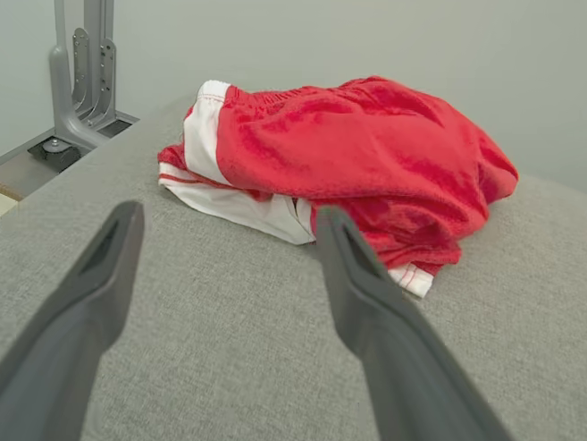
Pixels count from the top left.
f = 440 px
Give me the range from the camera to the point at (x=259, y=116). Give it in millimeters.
289 mm.
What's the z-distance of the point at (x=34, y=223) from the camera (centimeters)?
25.0 cm.
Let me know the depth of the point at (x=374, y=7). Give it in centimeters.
61.4 cm.
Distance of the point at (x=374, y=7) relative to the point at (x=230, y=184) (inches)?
18.2 in.
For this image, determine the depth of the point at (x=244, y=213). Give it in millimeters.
288 mm.
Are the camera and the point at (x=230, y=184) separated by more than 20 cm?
Yes.
